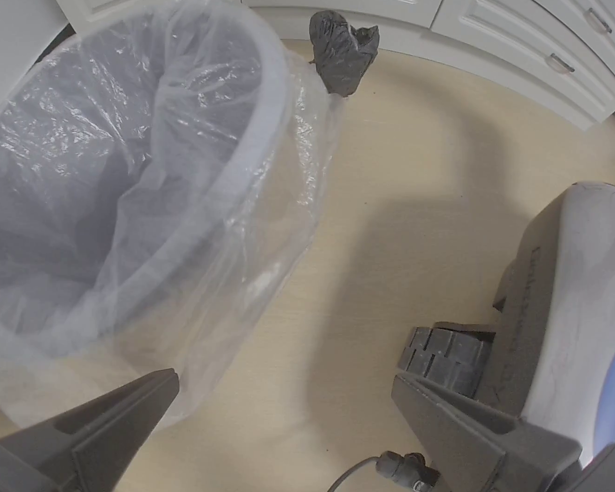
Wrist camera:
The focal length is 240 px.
Operator: Work out how far point (356, 131) is from the camera's viewpoint. Tell me briefly.
Robot: Roughly 38.3 cm from the viewpoint.
Operator: Of point (364, 257) and point (453, 115), which lies nearer to the camera? Tell me briefly.
Robot: The closer one is point (364, 257).
Operator: Depth to point (460, 317), please. Tell me briefly.
Robot: The camera is 31.2 cm from point (460, 317).
Operator: For this image, determine the depth of point (187, 231). Tell me briefly.
Robot: Close to 6.6 cm.
Operator: Give me the range from the camera to point (357, 426). Tell me briefly.
Robot: The depth is 25.6 cm.
Operator: How far is point (419, 186) from me, looking through this camera? Tell me briefly.
Robot: I'd say 36.4 cm.
